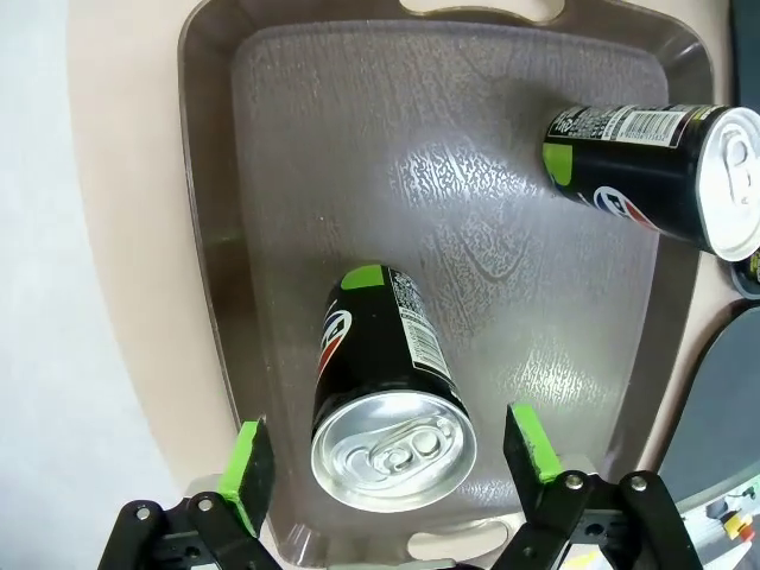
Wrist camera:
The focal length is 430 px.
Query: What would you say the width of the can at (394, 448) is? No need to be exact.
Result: 46 millimetres
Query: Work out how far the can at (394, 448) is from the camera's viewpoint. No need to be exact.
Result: 127 millimetres
